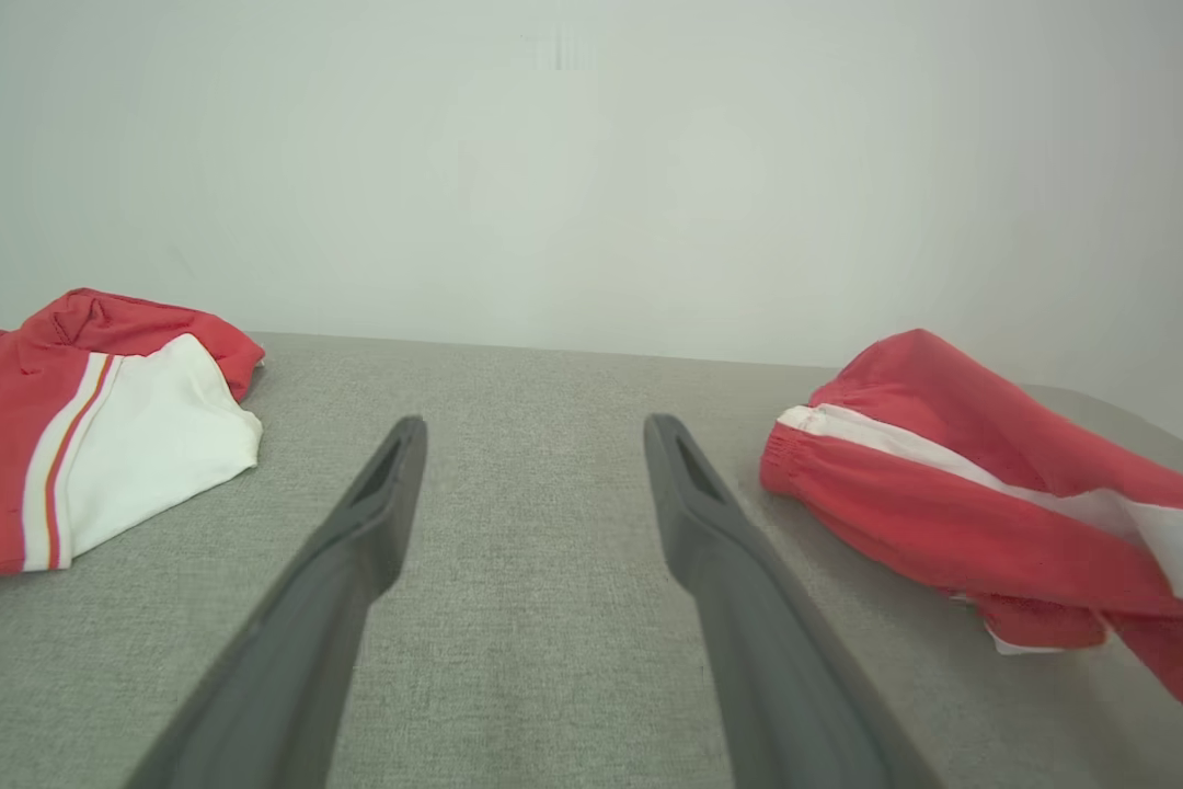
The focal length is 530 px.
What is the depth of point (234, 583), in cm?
22.2
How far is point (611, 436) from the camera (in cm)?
34.2
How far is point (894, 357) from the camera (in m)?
0.291
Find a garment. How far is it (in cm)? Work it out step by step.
Position in the image: (976, 483)
Endpoints: (982, 618), (1086, 430)
Span in pixels = sqrt((1086 - 982)^2 + (618 - 430)^2) = 215 px
Physical span: about 9.4 cm
Depth = focal length * physical span / span in pixels = 530 * 9.4 / 215 = 23.2 cm
